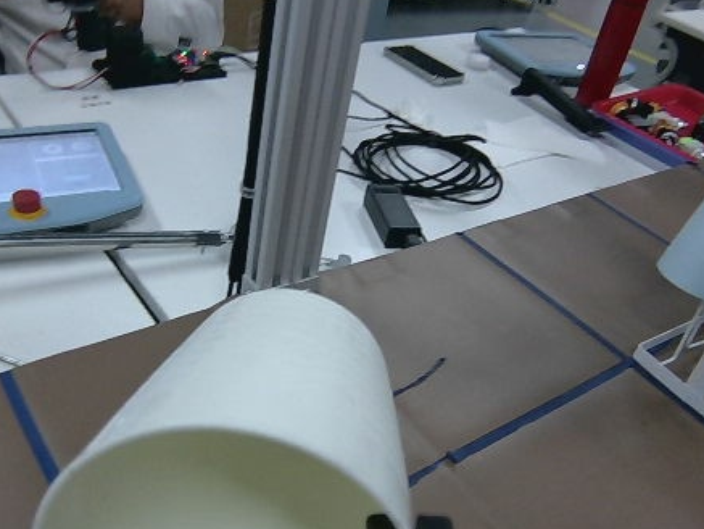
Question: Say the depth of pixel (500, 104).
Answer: 1.379 metres

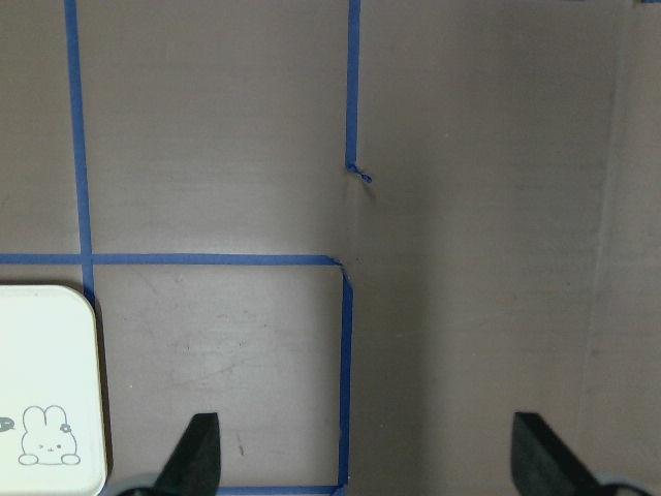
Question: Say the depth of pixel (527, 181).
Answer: 0.443 metres

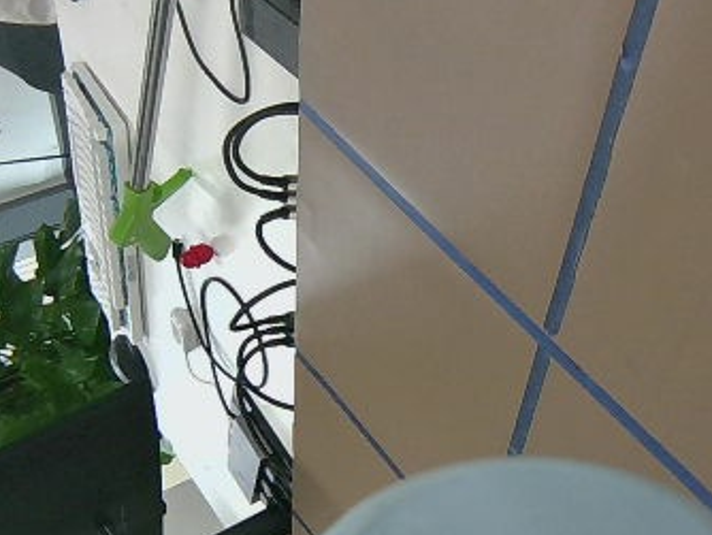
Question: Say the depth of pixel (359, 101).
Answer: 0.579 metres

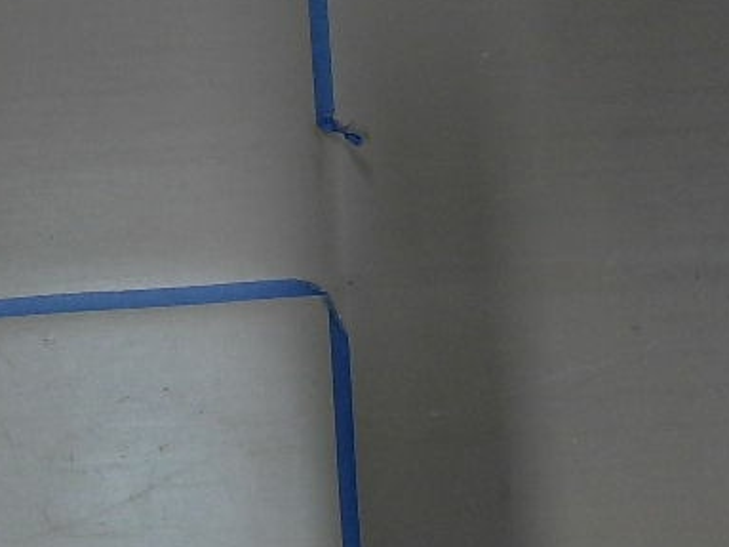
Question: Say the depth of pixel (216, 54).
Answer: 0.462 metres

